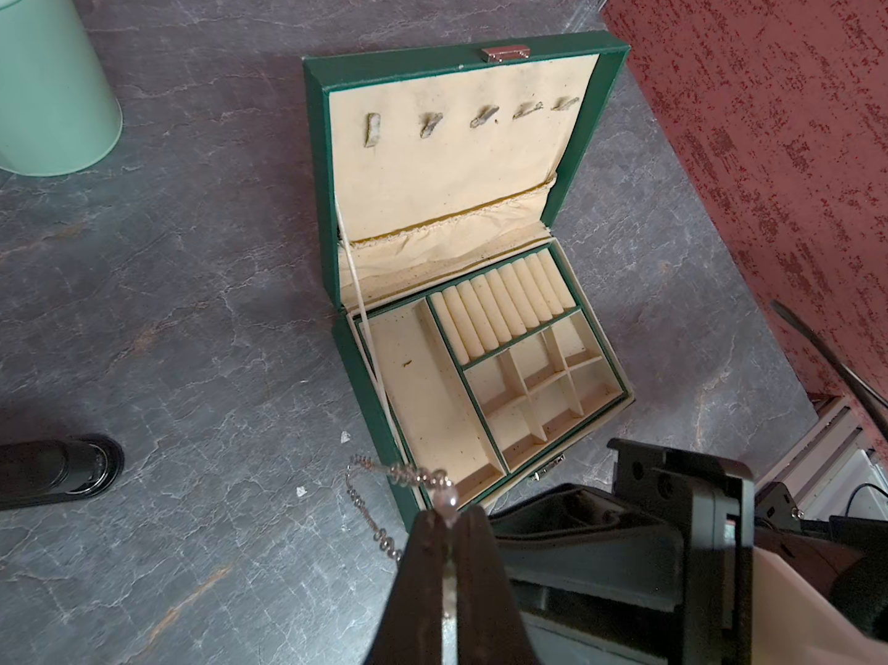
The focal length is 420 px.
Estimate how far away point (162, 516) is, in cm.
28.8
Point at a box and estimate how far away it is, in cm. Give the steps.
Pixel: (448, 132)
Edges: (464, 44), (504, 491)
Span in the image = sqrt((504 - 464)^2 + (491 - 44)^2) = 449 px
Actual span ≈ 29.3 cm
Distance = focal length * actual span / span in the image = 420 * 29.3 / 449 = 27.4 cm
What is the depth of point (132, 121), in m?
0.366
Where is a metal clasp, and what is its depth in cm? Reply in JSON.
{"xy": [497, 55], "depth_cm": 24.1}
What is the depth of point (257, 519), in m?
0.307
